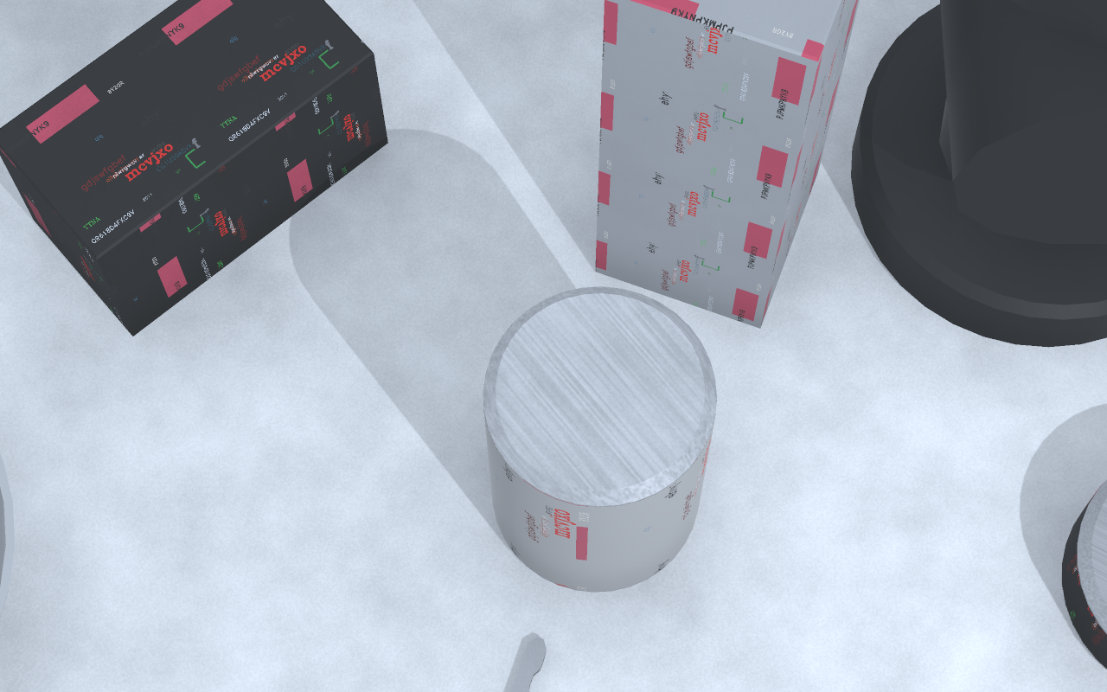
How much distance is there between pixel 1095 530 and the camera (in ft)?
2.58

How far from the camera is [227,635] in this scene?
810 mm

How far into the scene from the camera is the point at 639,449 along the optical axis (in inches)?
28.29

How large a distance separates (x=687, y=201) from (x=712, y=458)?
0.11m

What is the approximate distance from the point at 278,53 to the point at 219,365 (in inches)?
4.67

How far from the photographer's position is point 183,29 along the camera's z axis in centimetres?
81.5

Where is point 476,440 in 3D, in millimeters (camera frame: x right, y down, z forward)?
(-28, 34, 836)

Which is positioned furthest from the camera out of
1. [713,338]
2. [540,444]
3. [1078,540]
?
[713,338]

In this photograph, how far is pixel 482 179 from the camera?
2.866ft

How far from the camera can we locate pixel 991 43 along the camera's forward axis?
2.376ft

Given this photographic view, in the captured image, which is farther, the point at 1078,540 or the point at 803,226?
the point at 803,226

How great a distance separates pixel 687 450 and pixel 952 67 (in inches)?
6.03

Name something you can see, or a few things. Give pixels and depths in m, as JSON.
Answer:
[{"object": "box", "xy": [194, 144], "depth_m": 0.798}]

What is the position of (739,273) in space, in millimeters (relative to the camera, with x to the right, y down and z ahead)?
(66, -25, 812)

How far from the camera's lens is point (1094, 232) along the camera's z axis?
0.78 metres

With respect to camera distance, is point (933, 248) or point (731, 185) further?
point (933, 248)

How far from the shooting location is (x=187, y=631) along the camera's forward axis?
81.1cm

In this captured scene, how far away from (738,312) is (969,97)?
14.7 cm
